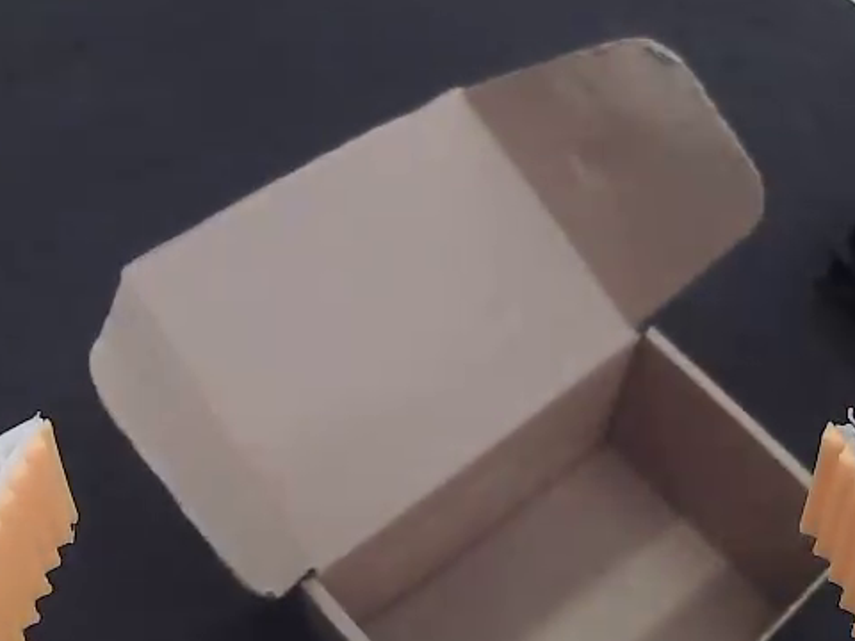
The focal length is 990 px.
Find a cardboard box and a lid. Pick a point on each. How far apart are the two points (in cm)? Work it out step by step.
Cardboard box: at (387, 376), depth ≈ 35.7 cm
Lid: at (319, 353), depth ≈ 35.2 cm
Offset across the image ≈ 2.6 cm
Depth offset = 35.7 - 35.2 = 0.5 cm
Straight-line distance = √(offset across the image² + depth offset²) = √(2.6² + 0.5²) = 2.6 cm
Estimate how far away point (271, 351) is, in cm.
34.6
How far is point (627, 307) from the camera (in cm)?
39.2
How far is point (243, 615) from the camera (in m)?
0.408
